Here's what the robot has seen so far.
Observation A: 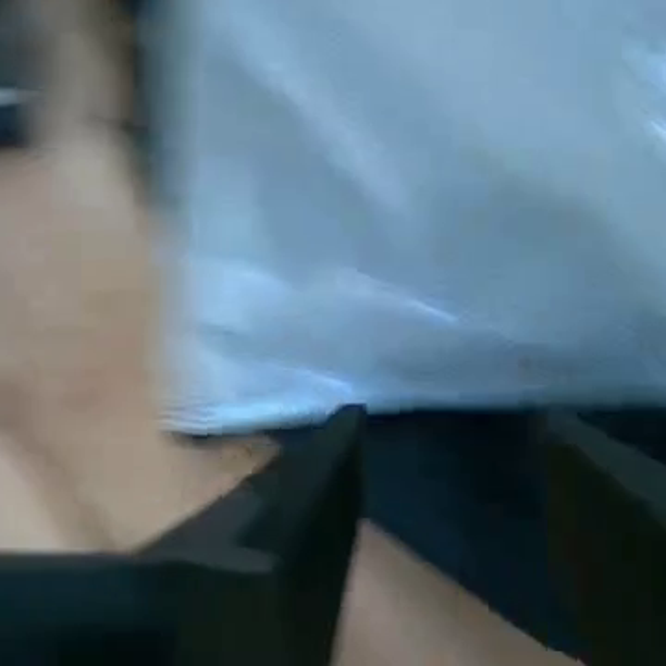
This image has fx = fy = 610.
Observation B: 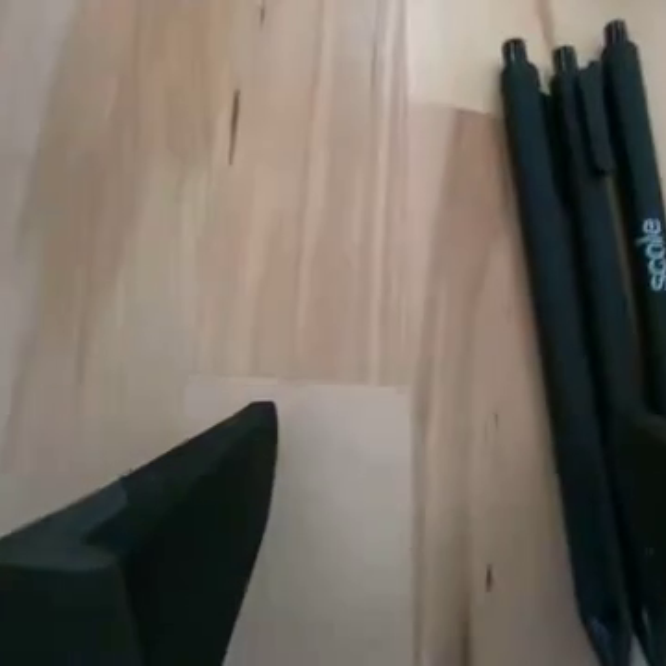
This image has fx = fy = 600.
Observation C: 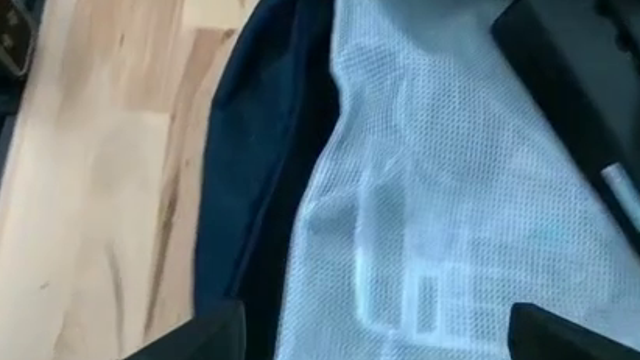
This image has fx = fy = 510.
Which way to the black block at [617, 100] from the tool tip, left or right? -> right
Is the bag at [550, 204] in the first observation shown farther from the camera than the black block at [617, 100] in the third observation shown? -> nope
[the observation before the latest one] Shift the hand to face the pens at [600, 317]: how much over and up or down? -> right: 1.4 inches / up: 0.5 inches
